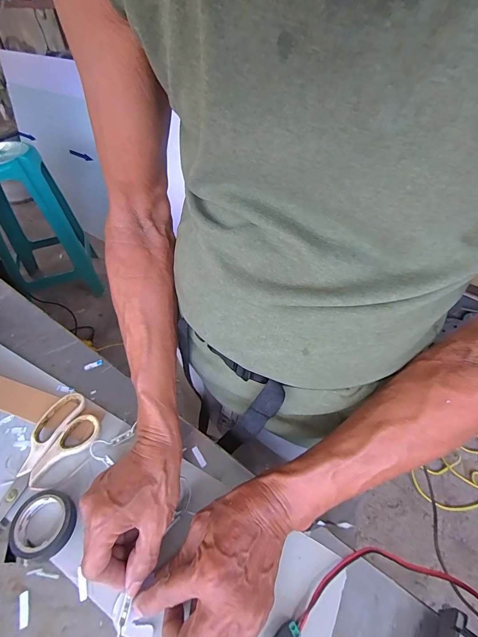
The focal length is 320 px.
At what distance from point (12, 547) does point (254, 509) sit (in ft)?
0.773

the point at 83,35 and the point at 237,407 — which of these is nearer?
the point at 83,35

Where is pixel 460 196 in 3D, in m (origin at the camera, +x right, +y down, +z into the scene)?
(0.120, -0.067, 0.175)

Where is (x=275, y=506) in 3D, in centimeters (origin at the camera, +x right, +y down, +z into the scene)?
(3.2, 16.3, 30.2)

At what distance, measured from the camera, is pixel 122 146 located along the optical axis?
0.860 ft

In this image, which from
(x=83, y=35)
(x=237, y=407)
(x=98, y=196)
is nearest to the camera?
(x=83, y=35)

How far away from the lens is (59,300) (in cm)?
163.8

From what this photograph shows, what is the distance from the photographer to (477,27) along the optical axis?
12.0 centimetres

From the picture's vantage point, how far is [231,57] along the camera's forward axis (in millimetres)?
161

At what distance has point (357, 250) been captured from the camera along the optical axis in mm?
245

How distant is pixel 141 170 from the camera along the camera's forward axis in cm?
28.5

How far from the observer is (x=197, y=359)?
1.208 feet

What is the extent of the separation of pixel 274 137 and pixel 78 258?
1.597m

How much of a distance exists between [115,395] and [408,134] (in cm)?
43.7

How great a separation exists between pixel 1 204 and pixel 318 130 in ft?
5.510

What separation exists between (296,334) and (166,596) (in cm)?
23.9

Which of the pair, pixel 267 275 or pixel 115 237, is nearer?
pixel 267 275

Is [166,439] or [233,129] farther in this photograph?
[166,439]

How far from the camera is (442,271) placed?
0.786ft

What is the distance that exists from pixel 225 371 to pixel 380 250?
0.191m

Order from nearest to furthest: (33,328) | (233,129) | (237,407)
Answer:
1. (233,129)
2. (237,407)
3. (33,328)

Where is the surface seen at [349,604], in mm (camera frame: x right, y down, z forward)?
(97, 251, 313)

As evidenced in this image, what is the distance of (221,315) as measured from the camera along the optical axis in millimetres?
287
